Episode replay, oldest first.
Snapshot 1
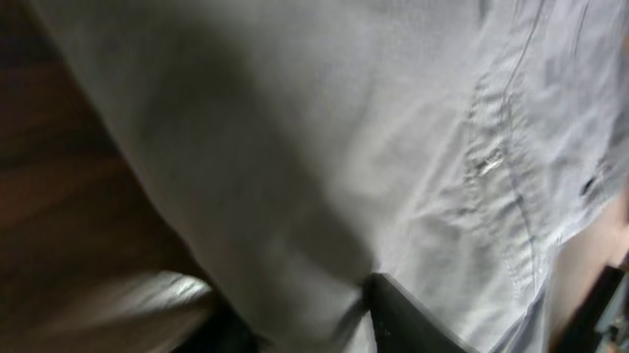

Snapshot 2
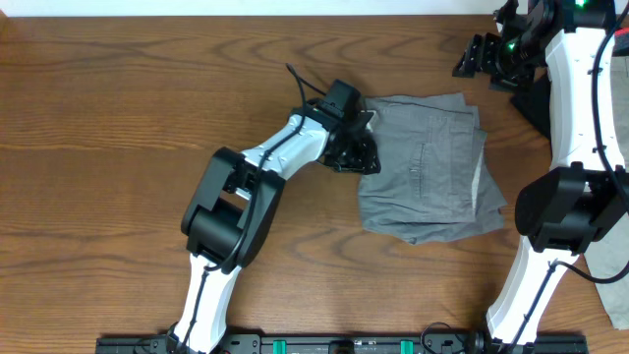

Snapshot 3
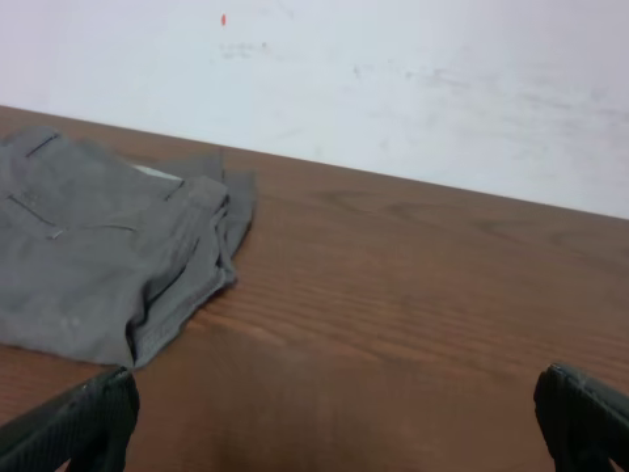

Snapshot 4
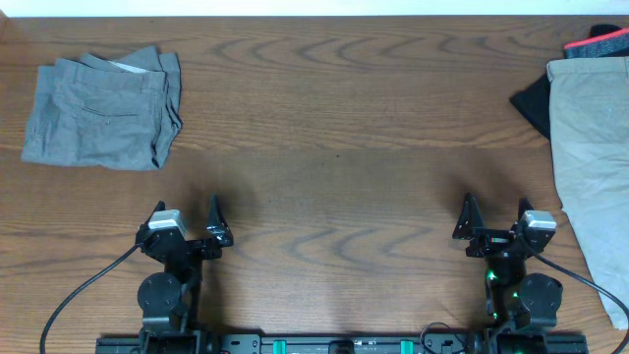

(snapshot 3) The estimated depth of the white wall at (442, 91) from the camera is 54.8 centimetres.
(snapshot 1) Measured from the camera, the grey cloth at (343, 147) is 8.9 centimetres away.
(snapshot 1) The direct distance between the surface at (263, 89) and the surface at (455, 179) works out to 8.7 centimetres.
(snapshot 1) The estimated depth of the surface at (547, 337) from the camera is 32.1 centimetres.
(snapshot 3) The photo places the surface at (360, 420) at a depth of 27.9 centimetres.
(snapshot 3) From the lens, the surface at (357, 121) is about 58.6 centimetres away.
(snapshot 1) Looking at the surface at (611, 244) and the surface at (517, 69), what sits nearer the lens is the surface at (517, 69).
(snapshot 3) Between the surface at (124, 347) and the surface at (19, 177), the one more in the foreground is the surface at (124, 347).
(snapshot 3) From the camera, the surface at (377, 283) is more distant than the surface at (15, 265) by 6.8 centimetres.
